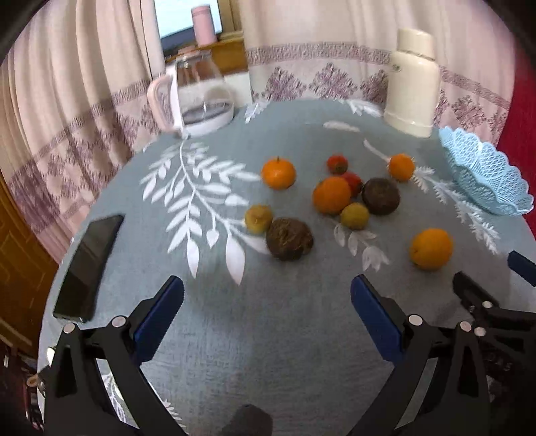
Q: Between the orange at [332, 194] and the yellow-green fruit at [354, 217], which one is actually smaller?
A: the yellow-green fruit
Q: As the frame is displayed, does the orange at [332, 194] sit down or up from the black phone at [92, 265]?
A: up
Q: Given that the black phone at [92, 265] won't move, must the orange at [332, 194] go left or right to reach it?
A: left
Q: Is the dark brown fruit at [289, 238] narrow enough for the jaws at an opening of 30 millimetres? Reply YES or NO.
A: NO
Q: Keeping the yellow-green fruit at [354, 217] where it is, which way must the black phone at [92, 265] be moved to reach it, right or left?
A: right
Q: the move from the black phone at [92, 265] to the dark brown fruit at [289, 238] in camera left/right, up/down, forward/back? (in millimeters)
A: 229 millimetres to the right, then 40 millimetres up, then 9 millimetres back
